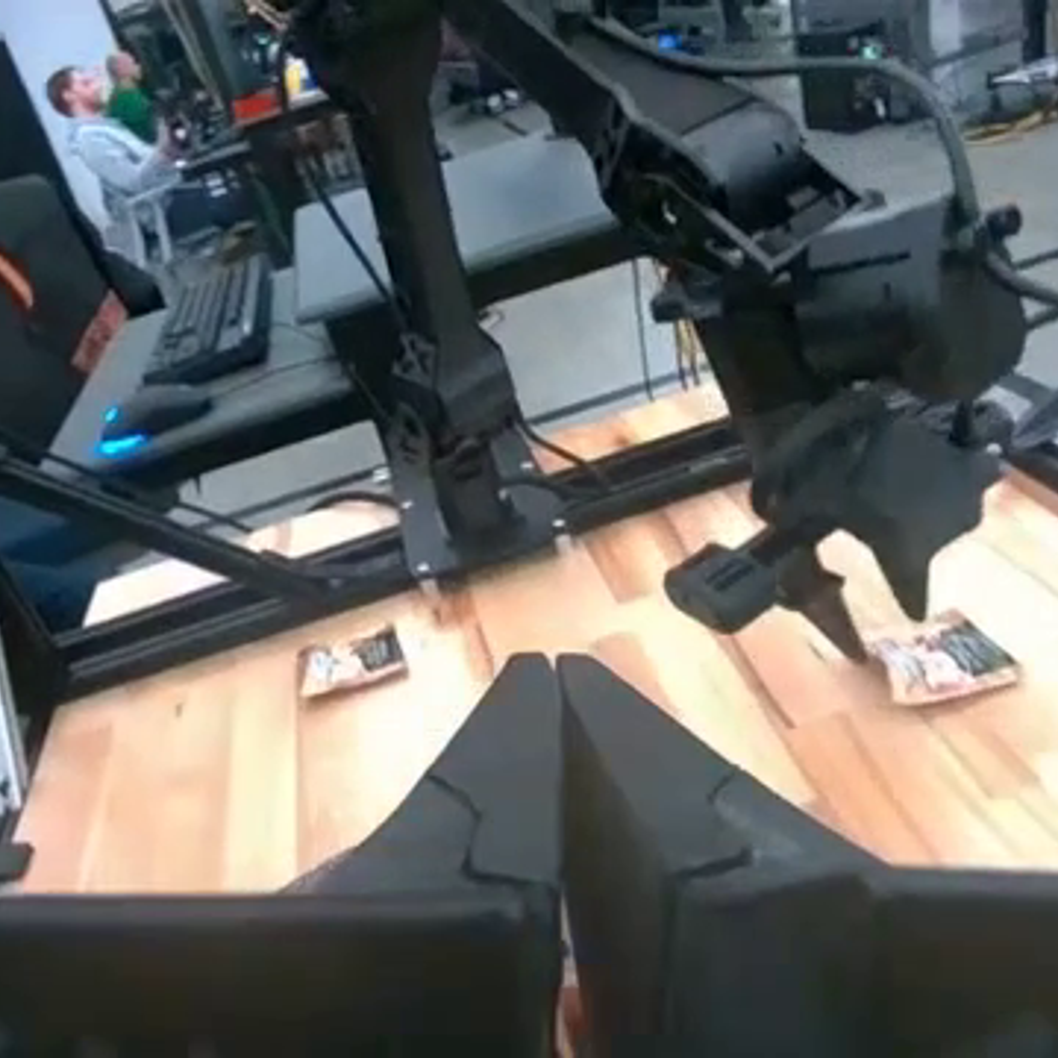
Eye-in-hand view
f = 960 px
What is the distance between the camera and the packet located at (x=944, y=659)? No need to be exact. ~52 cm
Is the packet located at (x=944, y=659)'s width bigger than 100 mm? No
